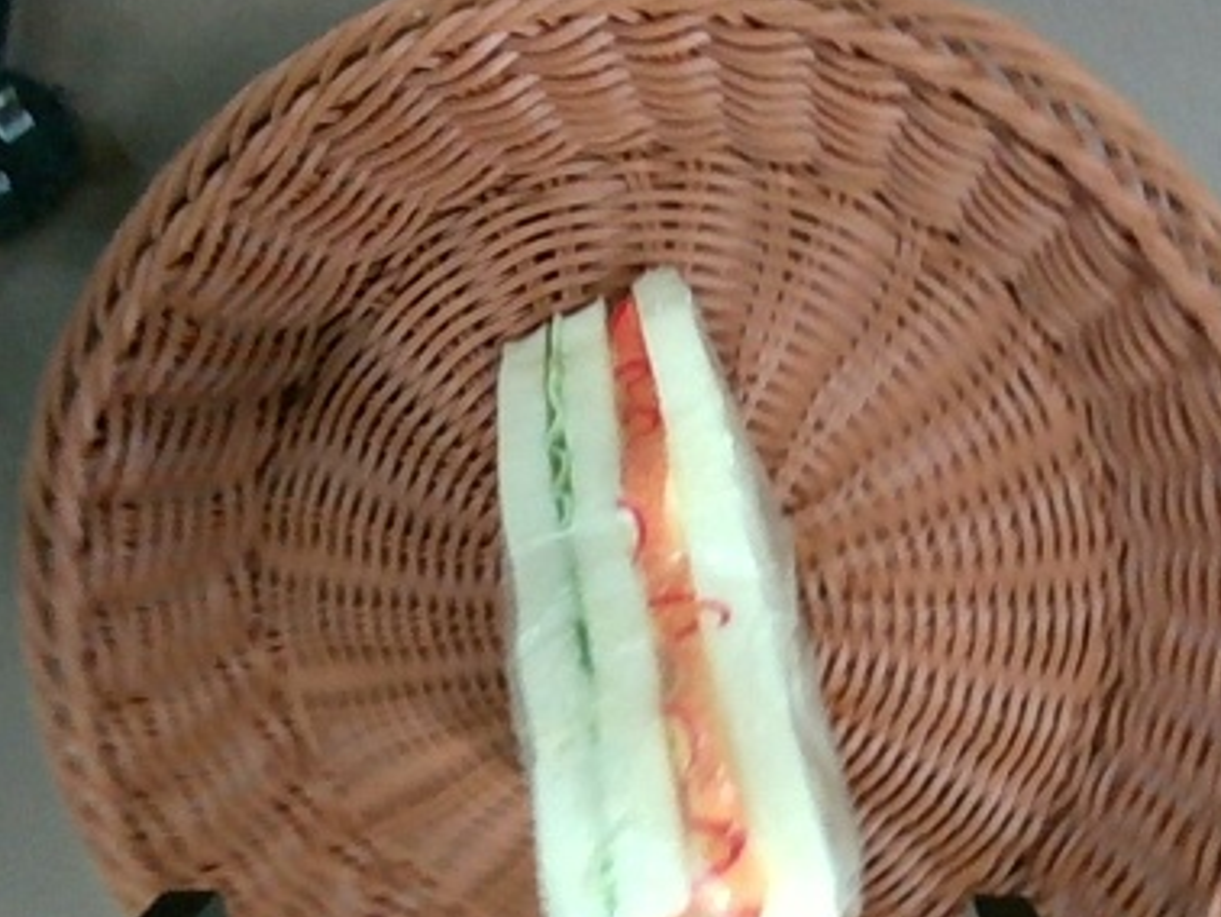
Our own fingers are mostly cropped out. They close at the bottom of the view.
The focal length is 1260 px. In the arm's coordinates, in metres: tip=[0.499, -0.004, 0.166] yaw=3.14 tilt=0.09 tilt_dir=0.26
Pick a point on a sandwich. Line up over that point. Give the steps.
Sandwich: pixel (657, 679)
Spot straight below the gripper: (653, 763)
Error right in the image ≈ -0.001 m
Error up in the image ≈ 0.011 m
Image right, in the arm's axes = (cos(yaw), sin(yaw)) = (cos(3.14), sin(3.14)) = (-1.000, 0.002)
Image up, in the arm's axes = (-sin(yaw), cos(yaw)) = (-0.002, -1.000)
Move = error right × image right + error up × image up = -0.001 × (-1.000, 0.002) + 0.011 × (-0.002, -1.000) = (0.001, -0.011) m
Goal = tip + move = (0.499, -0.004) + (0.001, -0.011) = (0.500, -0.015) m
Length of the move = √(0.001² + (-0.011)²) = 0.011 m
Lined up before the move (within 0.02 m)? 0.011 < 0.02, so yes
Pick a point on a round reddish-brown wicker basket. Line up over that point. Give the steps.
Round reddish-brown wicker basket: pixel (1077, 369)
Spot straight below the gripper: (653, 763)
Error right in the image ≈ 0.088 m
Error up in the image ≈ 0.059 m
Image right, in the arm's axes = (cos(yaw), sin(yaw)) = (cos(3.14), sin(3.14)) = (-1.000, 0.002)
Image up, in the arm's axes = (-sin(yaw), cos(yaw)) = (-0.002, -1.000)
Move = error right × image right + error up × image up = 0.088 × (-1.000, 0.002) + 0.059 × (-0.002, -1.000) = (-0.088, -0.059) m
Goal = tip + move = (0.499, -0.004) + (-0.088, -0.059) = (0.411, -0.063) m
Length of the move = √((-0.088)² + (-0.059)²) = 0.106 m
Lined up before the move (within 0.02 m)? 0.106 ≥ 0.02, so no
